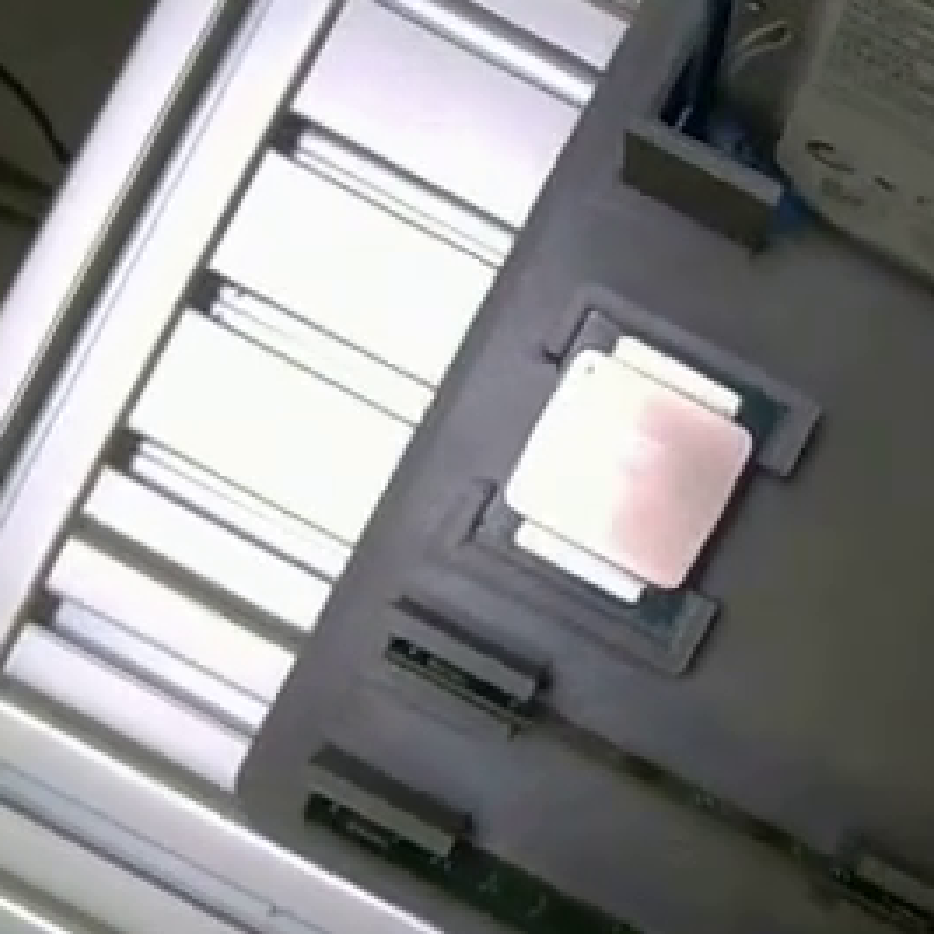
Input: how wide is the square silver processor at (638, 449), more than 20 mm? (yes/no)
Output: Yes
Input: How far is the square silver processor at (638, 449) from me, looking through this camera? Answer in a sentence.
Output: The range from the camera to the square silver processor at (638, 449) is 284 mm.
